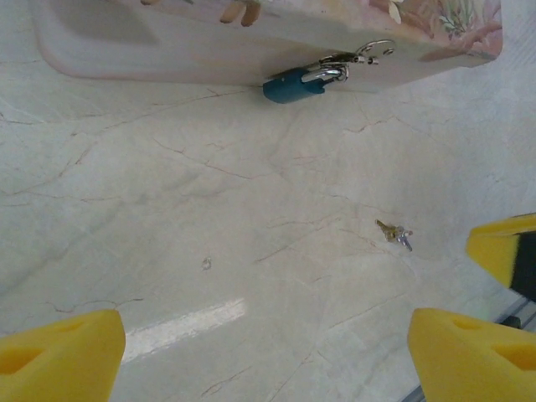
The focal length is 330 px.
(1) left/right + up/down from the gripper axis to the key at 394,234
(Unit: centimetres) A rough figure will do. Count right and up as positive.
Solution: 11, -8
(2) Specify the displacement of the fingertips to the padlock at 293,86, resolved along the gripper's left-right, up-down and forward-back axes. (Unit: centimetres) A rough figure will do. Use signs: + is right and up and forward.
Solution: 2, 5, 11
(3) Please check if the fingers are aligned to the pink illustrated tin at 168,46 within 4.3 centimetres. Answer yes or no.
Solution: No
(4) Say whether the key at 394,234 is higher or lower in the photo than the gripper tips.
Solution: Higher
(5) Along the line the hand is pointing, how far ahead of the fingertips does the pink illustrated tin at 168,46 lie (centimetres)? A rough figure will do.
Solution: 6
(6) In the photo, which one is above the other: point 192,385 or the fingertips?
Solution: The fingertips
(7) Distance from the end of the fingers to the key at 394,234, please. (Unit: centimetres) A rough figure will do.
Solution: 22
